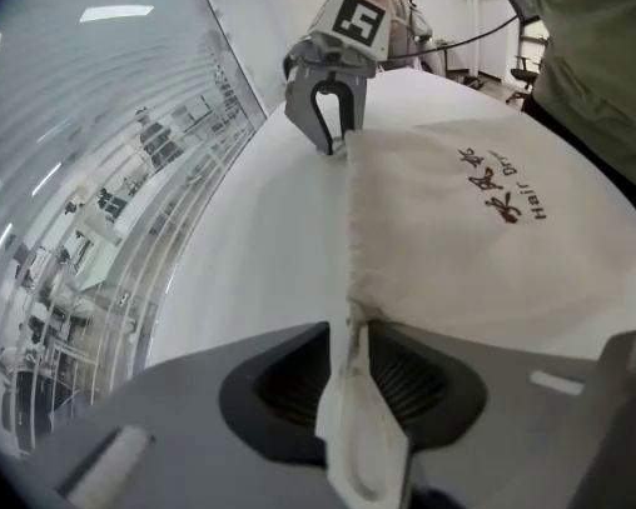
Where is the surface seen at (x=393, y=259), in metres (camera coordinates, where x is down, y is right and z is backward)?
(0.004, 0.051, -0.120)

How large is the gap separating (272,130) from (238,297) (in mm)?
458

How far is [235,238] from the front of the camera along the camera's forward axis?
217 mm

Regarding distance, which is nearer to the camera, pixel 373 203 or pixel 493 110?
pixel 373 203

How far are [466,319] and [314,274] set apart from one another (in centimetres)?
11.1

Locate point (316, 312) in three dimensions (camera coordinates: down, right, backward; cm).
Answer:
(4.1, -0.2, -13.2)

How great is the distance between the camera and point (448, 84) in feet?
0.93

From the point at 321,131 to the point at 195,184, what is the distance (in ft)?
0.79

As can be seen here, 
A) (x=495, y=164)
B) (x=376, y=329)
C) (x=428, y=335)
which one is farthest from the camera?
(x=495, y=164)

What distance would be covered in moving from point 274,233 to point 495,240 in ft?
0.64

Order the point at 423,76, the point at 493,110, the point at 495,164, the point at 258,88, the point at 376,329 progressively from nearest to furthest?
the point at 376,329 < the point at 495,164 < the point at 493,110 < the point at 423,76 < the point at 258,88

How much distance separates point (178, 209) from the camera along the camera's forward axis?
0.854 feet

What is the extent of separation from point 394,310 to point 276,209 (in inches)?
6.69

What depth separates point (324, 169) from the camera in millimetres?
229

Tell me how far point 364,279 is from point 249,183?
25.5cm

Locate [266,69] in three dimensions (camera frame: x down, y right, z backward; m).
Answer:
(-0.787, -0.260, -0.596)

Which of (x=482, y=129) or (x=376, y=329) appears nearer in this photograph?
(x=376, y=329)

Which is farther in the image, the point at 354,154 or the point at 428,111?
the point at 428,111

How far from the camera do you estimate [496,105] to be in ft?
0.59

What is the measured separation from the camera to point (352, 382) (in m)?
0.10

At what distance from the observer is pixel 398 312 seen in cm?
10.7

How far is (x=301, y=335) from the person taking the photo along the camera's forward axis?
0.09 m

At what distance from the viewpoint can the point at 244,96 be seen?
466 millimetres
